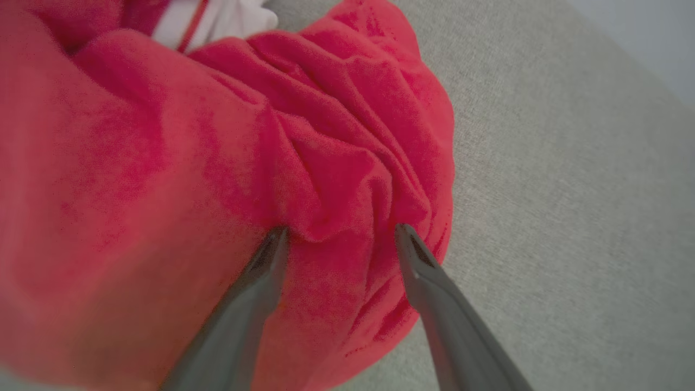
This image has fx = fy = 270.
<question>For this image, determine the depth of point (552, 239). Tell me briefly.</question>
<answer>It's about 6.6 in away.</answer>
<question>Estimate the distance between the camera and point (303, 116). Tell me briefly.</question>
<answer>Somewhere near 4.4 in.</answer>
<question>Would you say point (568, 195) sits under 10 in away from the camera? Write 1 for yes and 0 for no.</question>
<answer>1</answer>
<question>Estimate, in the real 3D scene, the distance from point (471, 73) to point (320, 207). Tell me briefly.</question>
<answer>Close to 5.7 in.</answer>
<question>Is point (471, 73) nearer than 11 in to the camera or not? Write 1 for yes and 0 for no.</question>
<answer>1</answer>
